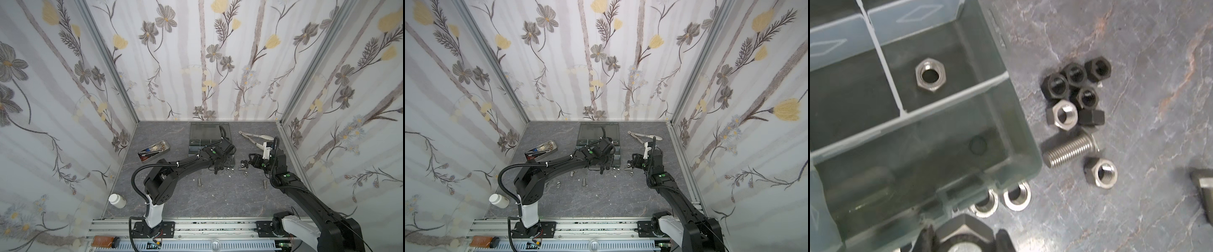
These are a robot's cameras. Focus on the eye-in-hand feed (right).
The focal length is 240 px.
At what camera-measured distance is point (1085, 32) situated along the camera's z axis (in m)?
0.253

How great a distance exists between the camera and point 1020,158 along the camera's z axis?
202 mm

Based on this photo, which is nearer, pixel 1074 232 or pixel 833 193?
pixel 833 193

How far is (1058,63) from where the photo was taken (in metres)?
0.239

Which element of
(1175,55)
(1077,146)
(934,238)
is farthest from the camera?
(1175,55)

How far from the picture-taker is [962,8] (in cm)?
18.1

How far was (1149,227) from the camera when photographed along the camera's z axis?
26.2 centimetres

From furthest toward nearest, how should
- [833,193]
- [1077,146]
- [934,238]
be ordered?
[1077,146] → [833,193] → [934,238]

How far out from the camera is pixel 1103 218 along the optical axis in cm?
24.5

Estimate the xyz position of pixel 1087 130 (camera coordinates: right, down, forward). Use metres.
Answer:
(0.063, 0.002, 0.225)

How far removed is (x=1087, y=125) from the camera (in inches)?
8.98

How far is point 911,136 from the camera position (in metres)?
0.183

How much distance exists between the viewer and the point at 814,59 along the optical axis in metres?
0.144

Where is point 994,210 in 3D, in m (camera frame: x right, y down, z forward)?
(-0.016, 0.062, 0.198)

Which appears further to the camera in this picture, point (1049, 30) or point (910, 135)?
point (1049, 30)

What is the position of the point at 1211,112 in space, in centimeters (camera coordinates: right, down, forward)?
(20.6, -1.6, 30.2)

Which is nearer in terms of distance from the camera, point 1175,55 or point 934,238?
point 934,238

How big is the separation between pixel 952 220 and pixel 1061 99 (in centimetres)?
16.0

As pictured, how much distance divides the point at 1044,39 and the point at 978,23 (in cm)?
8.5

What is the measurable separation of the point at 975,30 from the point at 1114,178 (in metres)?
0.170

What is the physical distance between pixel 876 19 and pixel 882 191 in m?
0.118

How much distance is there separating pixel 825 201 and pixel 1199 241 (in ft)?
1.102
